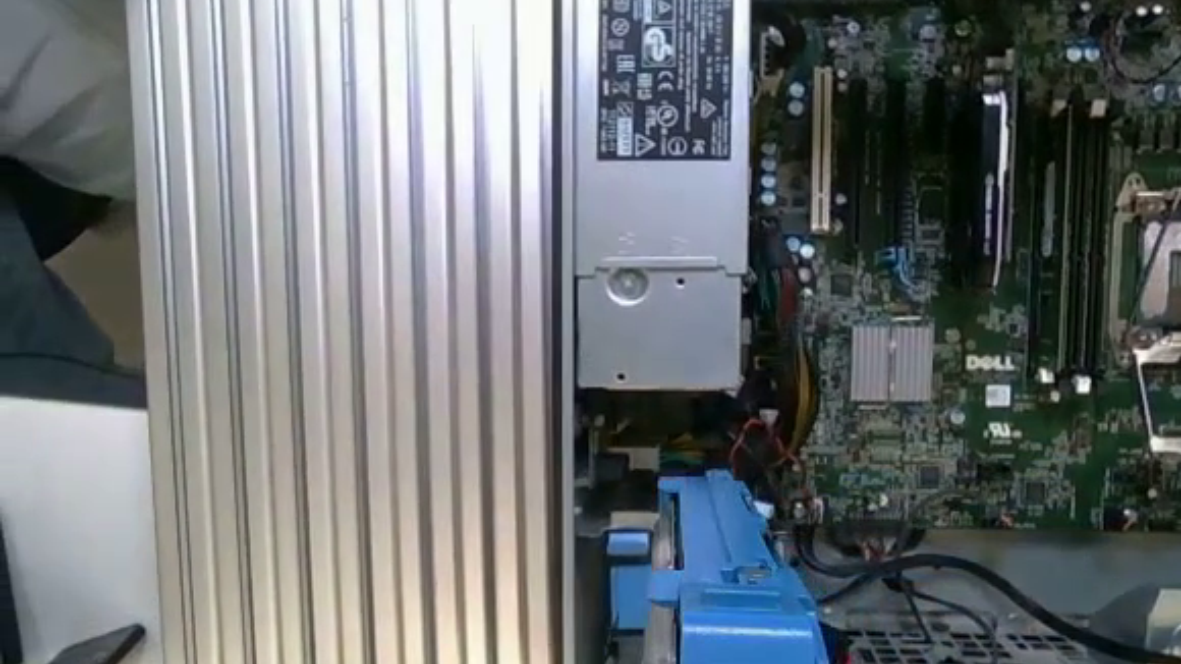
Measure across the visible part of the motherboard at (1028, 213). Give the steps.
True size ≈ 28.7 cm
Opposite edges: (1028, 3), (1028, 526)
Apparent size = 526 - 3 = 523 px
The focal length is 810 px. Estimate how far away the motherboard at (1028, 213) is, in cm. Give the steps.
Distance from the camera = focal length * true size / apparent size = 810 * 28.7 / 523 = 44.4 cm
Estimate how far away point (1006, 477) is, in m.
0.45
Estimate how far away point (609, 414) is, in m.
0.36
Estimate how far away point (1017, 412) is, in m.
0.45
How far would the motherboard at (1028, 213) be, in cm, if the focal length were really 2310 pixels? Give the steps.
Distance from the camera = focal length * true size / apparent size = 2310 * 28.7 / 523 = 126.8 cm
